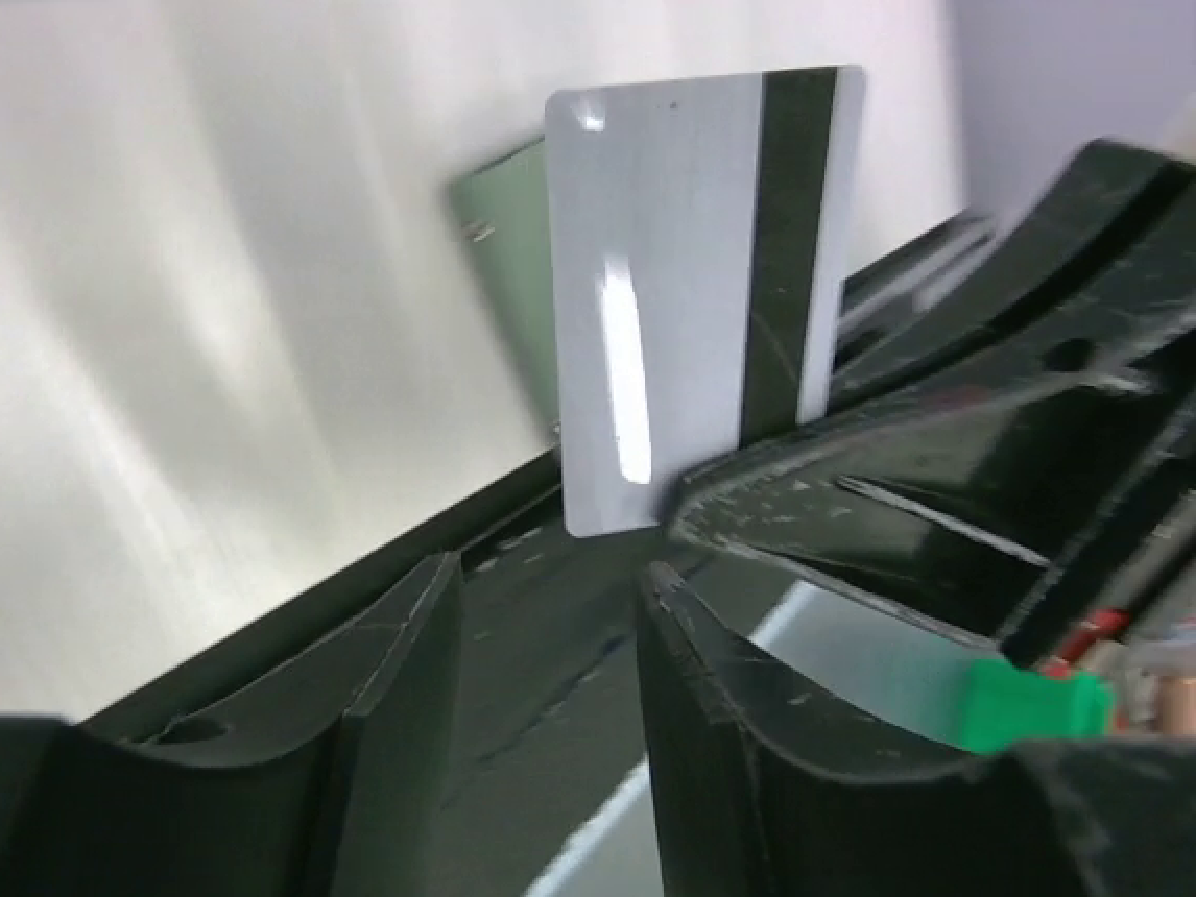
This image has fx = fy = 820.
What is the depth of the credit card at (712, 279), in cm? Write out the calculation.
Real size ≈ 7.0 cm
Opposite edges: (701, 78), (722, 451)
Size in the image = √((722 - 701)² + (451 - 78)²) = 374 px
Depth = focal length · real size / size in the image = 820 · 7.0 / 374 = 15.3 cm
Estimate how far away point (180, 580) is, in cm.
20.1
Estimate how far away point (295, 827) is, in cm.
6.4
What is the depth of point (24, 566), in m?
0.17
